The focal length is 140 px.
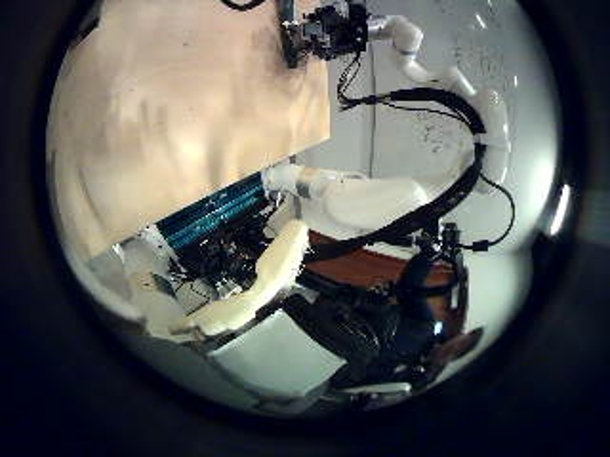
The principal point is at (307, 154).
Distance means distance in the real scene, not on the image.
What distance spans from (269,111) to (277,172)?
185 millimetres

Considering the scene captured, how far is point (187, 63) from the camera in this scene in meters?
0.189

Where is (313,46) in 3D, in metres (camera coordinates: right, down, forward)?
(0.016, -0.266, 0.304)

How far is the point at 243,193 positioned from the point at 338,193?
0.920 ft

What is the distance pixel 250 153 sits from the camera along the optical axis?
0.358m

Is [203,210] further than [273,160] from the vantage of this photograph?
No

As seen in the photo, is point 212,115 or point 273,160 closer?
point 212,115

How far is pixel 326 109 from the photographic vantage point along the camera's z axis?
2.314ft

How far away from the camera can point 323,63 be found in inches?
24.30

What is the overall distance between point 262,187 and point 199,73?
1.185ft

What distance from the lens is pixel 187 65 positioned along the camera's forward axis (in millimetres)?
190

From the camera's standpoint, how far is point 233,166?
31.9 cm

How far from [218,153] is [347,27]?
0.467m

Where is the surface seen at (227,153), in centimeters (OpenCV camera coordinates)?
(-18.0, -0.2, 30.3)

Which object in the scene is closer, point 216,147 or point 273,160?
point 216,147

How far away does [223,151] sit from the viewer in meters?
0.294

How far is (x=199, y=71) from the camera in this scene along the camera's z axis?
8.40 inches

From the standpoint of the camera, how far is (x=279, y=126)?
43.6 cm

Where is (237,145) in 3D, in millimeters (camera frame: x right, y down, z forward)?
(-166, -20, 322)

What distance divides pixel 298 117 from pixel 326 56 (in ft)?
0.749

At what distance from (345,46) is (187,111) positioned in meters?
0.440
